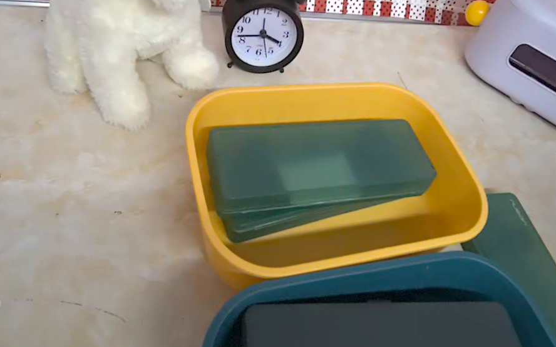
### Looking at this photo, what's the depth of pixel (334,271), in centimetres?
28.9

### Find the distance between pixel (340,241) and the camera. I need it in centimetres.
37.7

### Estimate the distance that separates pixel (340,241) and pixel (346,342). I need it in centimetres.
11.3

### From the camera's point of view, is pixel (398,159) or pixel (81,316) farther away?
pixel (398,159)

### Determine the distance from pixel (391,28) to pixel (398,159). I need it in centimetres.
29.4

